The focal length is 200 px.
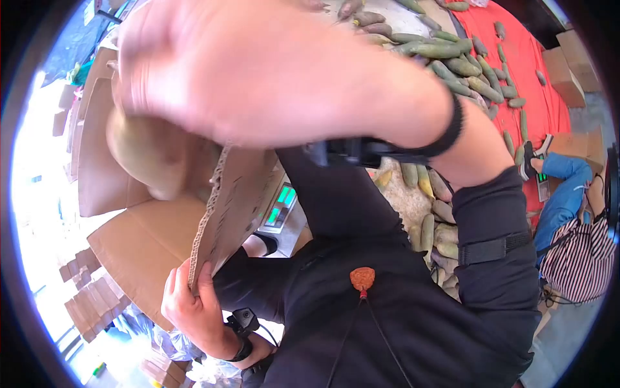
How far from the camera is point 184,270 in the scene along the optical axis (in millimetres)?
171

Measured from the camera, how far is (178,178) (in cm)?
20.0

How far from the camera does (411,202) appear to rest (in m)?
0.73

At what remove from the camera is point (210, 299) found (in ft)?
0.59

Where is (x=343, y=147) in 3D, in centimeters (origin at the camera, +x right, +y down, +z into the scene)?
(1.6, -3.2, 13.6)

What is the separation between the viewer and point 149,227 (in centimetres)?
32.1

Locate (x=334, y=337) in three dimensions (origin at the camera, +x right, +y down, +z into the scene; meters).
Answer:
(0.016, 0.157, 0.176)

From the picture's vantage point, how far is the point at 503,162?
0.12 metres

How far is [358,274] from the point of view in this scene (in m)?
0.26

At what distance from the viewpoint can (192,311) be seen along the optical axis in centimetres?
15.3

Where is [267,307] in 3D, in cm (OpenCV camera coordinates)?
(-12.2, 26.7, 40.1)

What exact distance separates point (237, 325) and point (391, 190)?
66.3 centimetres

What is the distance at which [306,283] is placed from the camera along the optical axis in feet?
1.05
